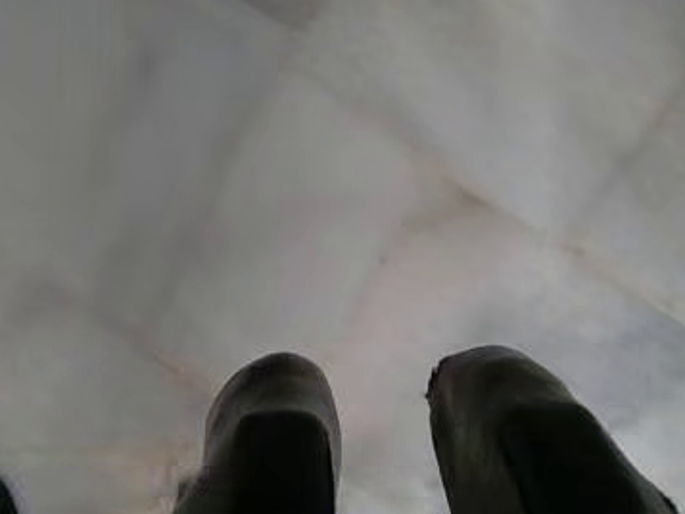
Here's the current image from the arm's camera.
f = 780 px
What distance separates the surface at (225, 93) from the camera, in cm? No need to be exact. 67 centimeters
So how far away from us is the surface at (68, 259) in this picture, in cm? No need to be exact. 65 centimeters
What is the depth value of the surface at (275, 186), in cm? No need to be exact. 66 centimeters
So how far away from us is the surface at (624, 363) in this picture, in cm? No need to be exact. 65 centimeters
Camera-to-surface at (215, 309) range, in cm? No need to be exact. 65 centimeters
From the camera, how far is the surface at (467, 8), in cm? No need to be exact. 67 centimeters
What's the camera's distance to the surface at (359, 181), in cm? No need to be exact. 66 centimeters
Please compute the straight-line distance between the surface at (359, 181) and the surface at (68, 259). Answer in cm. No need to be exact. 26 centimeters
